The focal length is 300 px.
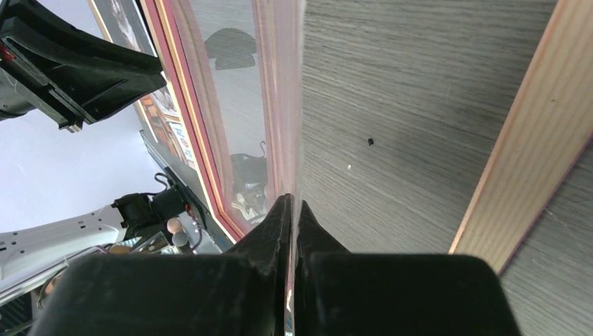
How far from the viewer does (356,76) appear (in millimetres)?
141

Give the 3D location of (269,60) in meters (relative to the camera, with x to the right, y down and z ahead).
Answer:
(-0.018, -0.068, 0.188)

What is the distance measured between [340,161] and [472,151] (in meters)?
0.078

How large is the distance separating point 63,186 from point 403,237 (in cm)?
94.8

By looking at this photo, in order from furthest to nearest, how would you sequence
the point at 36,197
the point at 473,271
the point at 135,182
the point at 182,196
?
1. the point at 135,182
2. the point at 36,197
3. the point at 182,196
4. the point at 473,271

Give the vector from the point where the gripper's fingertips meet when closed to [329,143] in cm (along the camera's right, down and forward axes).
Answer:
(2.2, -3.2, 3.0)

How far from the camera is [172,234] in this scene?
1087mm

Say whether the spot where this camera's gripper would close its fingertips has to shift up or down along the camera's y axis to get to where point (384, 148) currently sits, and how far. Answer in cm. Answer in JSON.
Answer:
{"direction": "up", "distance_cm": 2.7}

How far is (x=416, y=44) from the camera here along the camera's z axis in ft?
0.366

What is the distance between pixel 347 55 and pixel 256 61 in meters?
0.083

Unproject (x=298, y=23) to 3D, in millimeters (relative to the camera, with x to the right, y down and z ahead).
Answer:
(0, -74, 152)

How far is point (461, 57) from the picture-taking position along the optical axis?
0.332 ft

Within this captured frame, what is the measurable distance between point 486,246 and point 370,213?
65 millimetres

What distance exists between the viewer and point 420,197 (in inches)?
5.62

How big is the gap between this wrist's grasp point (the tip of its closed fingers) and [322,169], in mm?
55

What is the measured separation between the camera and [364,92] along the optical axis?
14.2cm

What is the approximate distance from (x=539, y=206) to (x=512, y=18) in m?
0.062

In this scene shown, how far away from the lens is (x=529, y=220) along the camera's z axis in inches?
4.20

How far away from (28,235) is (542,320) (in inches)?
25.50

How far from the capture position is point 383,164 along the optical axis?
0.500 ft

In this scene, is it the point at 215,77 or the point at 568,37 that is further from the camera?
the point at 215,77

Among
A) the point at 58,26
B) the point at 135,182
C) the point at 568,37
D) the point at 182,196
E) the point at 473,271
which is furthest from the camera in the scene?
the point at 135,182

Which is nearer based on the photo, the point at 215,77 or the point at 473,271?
the point at 473,271

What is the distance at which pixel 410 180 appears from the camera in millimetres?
144

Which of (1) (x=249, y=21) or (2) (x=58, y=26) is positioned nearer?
(1) (x=249, y=21)

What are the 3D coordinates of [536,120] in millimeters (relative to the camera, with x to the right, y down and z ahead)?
(73, -15, 92)

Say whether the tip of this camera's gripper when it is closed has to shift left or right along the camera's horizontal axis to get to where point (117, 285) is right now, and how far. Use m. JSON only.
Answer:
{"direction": "left", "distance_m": 0.016}
